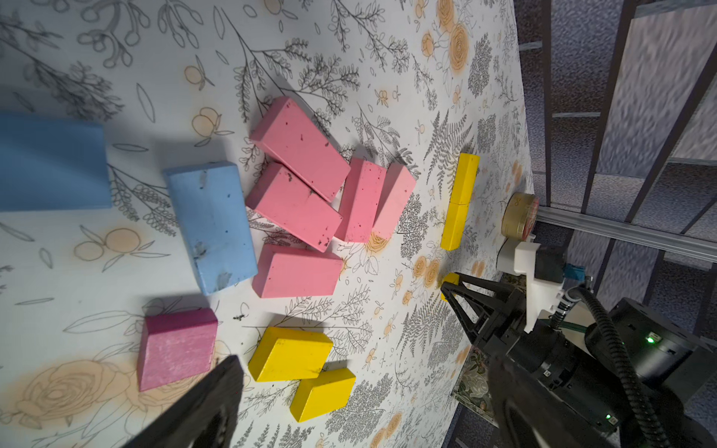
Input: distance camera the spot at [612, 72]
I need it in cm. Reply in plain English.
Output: 37.3 centimeters from the camera.
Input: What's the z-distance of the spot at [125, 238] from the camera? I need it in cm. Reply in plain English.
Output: Close to 11.3 centimeters.
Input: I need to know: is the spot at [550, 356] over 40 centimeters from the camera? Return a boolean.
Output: False
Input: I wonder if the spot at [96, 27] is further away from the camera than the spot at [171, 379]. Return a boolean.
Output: False
